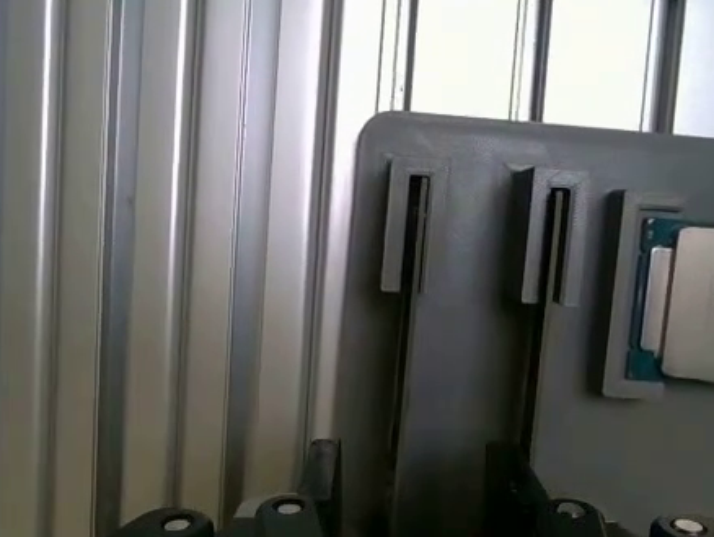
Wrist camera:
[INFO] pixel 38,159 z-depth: 20 centimeters
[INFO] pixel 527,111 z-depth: 19 centimeters
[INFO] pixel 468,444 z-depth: 19 centimeters
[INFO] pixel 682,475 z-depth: 19 centimeters
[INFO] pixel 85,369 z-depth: 20 centimeters
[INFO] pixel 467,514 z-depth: 19 centimeters
